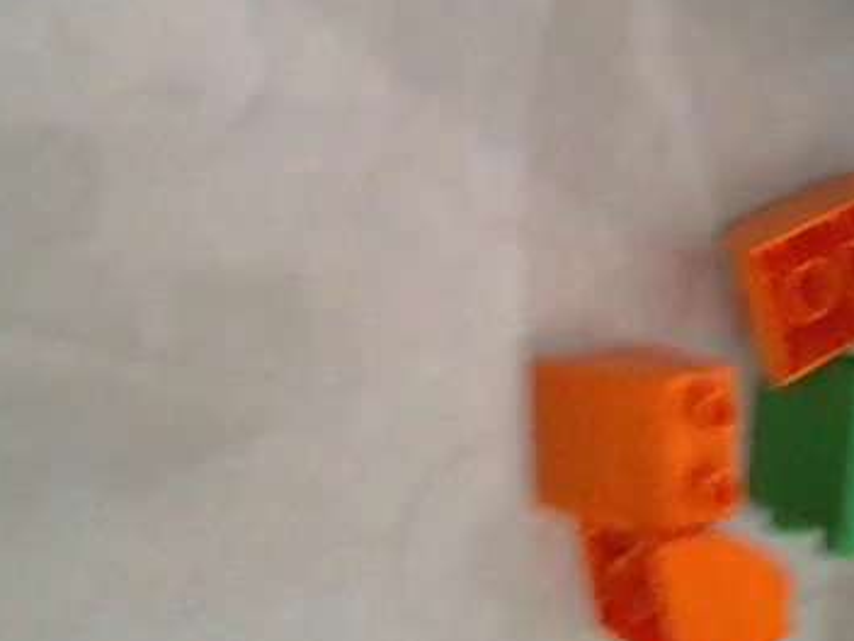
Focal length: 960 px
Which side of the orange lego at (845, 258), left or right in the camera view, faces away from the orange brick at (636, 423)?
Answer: Right
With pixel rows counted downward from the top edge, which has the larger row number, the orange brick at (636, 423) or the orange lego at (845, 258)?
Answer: The orange brick
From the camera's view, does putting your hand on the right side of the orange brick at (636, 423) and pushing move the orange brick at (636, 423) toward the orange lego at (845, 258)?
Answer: No
